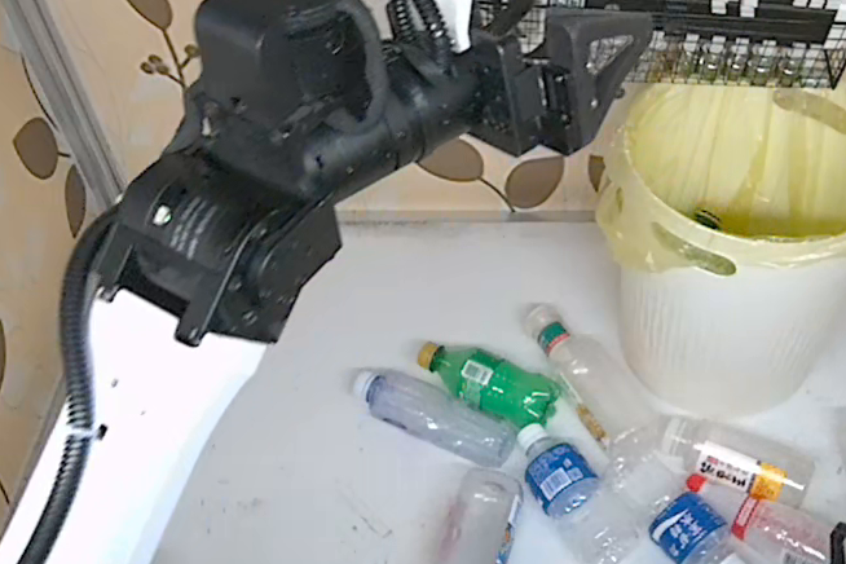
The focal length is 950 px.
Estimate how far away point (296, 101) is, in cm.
40.9
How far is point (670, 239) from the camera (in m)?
0.837
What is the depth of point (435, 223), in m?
1.215
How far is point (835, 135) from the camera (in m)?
0.964
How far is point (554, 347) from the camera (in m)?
1.049
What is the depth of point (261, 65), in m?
0.380
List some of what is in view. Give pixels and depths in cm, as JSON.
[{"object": "yellow bin liner bag", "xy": [722, 179], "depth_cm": 106.0}, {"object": "clear bottle green red neck", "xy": [591, 383], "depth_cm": 102.6}, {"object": "white ribbed waste bin", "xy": [734, 344], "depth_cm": 92.9}]
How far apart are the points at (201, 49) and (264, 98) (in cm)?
3.2
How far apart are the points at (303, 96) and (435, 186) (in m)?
0.815
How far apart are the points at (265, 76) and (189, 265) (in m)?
0.086
